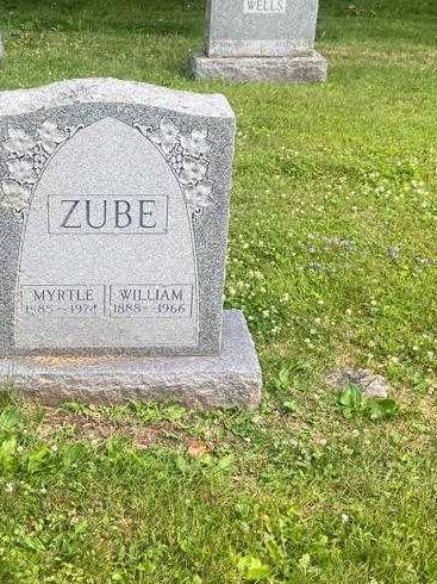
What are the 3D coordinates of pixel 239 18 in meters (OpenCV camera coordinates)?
(0.24, -3.15, 9.70)

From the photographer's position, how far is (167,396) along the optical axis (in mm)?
4015

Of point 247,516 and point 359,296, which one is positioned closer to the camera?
point 247,516

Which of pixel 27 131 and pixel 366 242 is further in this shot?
pixel 366 242

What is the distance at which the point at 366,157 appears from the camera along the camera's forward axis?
7.57 m

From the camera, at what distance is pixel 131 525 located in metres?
3.38

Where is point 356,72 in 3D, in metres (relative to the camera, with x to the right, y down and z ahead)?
(1.66, -2.66, 10.34)

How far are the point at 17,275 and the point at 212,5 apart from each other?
6583mm

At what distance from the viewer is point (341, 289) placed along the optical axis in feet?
17.4

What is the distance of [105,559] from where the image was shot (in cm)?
318

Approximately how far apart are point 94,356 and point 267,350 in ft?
3.33

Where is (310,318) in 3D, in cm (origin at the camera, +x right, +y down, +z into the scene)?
(52, 15, 494)

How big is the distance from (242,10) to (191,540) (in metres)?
7.62

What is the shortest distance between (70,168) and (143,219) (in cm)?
40

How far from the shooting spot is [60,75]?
9.01 meters

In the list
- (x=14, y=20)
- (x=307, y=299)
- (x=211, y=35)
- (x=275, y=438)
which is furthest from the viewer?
(x=14, y=20)

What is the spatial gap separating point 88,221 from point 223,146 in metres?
0.69

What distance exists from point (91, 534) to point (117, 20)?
33.4 ft

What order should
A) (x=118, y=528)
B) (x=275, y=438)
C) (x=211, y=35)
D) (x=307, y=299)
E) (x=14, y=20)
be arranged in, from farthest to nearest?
(x=14, y=20)
(x=211, y=35)
(x=307, y=299)
(x=275, y=438)
(x=118, y=528)

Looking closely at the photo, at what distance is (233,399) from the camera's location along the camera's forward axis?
13.4 ft

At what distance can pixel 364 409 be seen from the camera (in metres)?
4.21

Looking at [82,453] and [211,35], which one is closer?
[82,453]

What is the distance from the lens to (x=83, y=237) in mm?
3775
